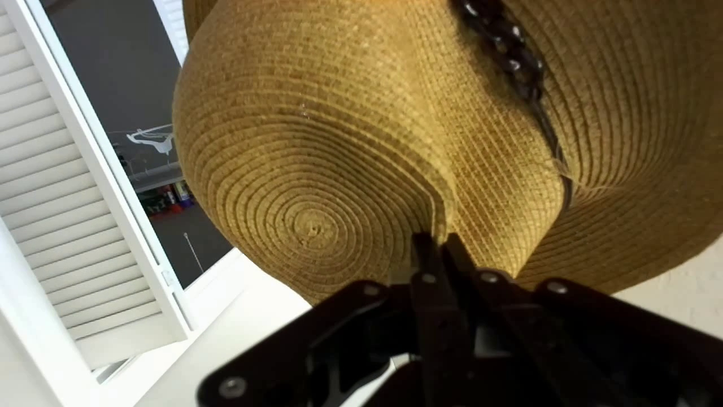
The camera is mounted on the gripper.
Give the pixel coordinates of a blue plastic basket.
There isn't a blue plastic basket in this view.
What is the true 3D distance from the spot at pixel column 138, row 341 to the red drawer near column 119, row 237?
I can't answer that: there isn't a red drawer in the photo.
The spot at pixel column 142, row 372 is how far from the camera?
The spot at pixel column 142, row 372 sits about 107.0 centimetres away.
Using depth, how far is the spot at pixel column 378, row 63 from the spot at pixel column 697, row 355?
Close to 11.9 centimetres.
